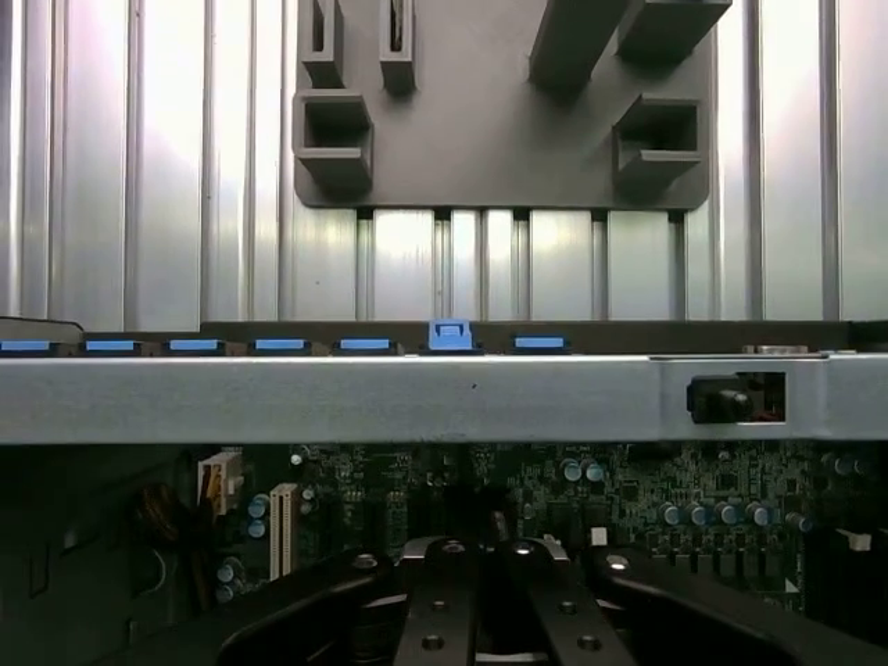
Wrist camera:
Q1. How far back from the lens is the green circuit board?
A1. ~25.2 cm

